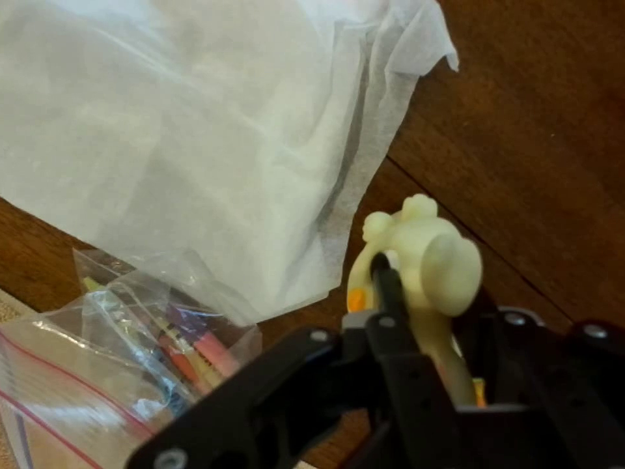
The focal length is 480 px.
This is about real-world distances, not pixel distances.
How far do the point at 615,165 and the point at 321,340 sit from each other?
0.20m

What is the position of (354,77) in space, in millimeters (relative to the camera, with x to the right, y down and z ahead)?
(18, -67, 204)

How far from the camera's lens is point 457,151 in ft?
0.76

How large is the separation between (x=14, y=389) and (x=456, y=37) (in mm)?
228

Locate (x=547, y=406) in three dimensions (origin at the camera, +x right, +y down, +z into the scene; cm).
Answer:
(4.3, 3.2, 8.6)

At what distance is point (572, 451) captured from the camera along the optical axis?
0.07m

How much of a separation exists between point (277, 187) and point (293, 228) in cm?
2.0

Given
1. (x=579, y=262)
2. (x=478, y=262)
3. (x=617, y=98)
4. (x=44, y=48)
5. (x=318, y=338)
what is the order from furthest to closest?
1. (x=579, y=262)
2. (x=617, y=98)
3. (x=44, y=48)
4. (x=478, y=262)
5. (x=318, y=338)

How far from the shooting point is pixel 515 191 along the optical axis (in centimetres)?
23.9

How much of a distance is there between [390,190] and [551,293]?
107 mm

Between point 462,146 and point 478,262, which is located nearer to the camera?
point 478,262

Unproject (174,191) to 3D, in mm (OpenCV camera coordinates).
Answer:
(-66, -21, 233)

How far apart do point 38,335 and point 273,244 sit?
0.10 metres

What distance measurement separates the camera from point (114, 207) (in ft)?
0.77

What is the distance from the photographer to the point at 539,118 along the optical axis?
22.9 cm

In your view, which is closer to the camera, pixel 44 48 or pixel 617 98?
pixel 44 48

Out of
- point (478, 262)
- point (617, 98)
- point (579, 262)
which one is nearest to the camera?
point (478, 262)

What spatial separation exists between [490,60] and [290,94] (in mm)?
97

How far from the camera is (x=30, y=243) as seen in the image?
24.1cm

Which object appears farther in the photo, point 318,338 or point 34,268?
point 34,268

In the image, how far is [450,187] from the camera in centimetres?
23.8

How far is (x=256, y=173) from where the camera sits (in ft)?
0.72

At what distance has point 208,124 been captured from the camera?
0.22 m
